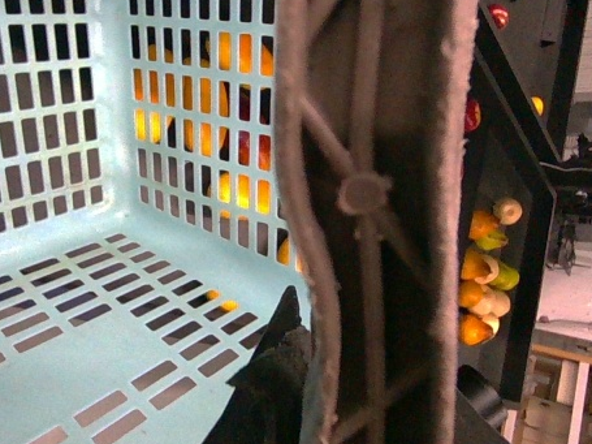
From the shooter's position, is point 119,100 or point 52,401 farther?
point 119,100

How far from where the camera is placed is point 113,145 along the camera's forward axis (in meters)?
0.35

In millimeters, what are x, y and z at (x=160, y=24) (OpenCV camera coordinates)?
(-80, -117, 299)

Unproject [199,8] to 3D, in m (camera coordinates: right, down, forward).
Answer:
(-0.053, -0.118, 0.279)

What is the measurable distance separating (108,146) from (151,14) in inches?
3.67

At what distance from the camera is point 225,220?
327 mm

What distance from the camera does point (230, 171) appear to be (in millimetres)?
311

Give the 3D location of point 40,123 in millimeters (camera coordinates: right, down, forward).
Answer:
(-156, -60, 308)

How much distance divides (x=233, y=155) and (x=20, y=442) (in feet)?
0.58

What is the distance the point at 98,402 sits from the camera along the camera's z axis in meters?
0.24

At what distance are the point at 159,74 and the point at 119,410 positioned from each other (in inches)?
7.60

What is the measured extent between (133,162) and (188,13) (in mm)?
114

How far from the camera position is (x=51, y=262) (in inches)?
12.83

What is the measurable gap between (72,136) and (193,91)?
0.09m

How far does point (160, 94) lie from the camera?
0.32m

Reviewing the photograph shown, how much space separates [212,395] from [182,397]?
0.01m

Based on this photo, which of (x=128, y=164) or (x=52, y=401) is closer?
(x=52, y=401)

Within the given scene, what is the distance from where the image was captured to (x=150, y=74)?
0.32 meters

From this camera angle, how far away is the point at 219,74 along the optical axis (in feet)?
0.95

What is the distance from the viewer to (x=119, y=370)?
261 millimetres

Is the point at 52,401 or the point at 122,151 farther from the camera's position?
the point at 122,151
